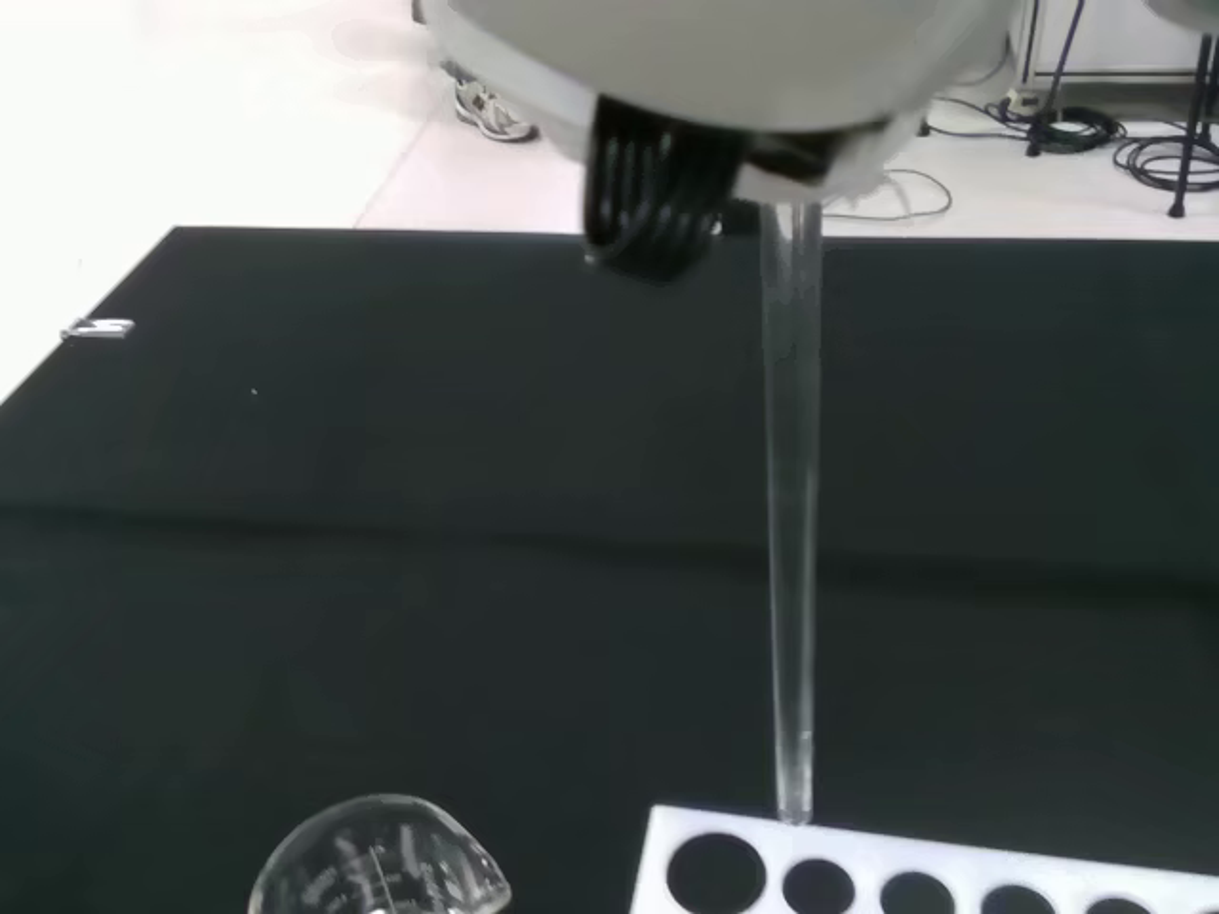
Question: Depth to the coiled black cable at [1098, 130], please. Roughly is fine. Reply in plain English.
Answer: 272 cm.

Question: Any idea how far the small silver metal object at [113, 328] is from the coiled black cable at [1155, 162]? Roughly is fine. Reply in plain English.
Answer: Looks like 240 cm.

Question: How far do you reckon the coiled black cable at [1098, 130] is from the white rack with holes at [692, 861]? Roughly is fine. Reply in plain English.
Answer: 275 cm

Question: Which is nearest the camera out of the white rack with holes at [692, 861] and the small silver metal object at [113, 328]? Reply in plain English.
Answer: the white rack with holes

